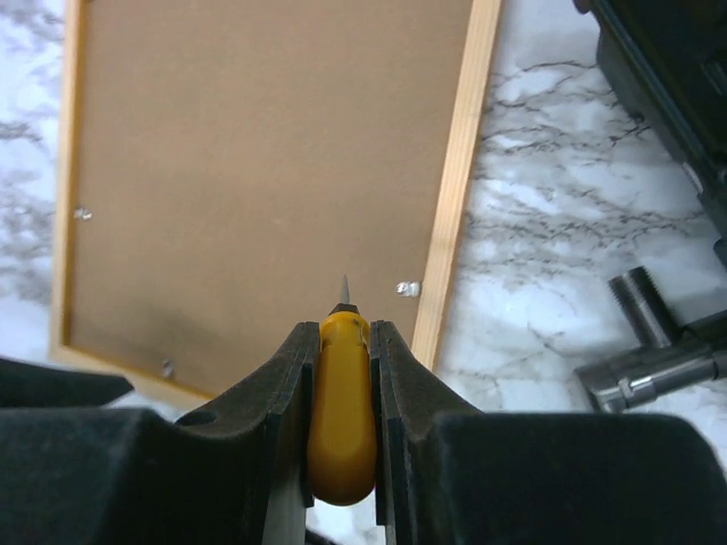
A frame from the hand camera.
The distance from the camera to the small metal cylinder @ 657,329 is 21.9 centimetres.
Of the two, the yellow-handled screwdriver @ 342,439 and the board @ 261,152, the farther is the board.
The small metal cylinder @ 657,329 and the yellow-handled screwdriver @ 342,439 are 19.5 centimetres apart.
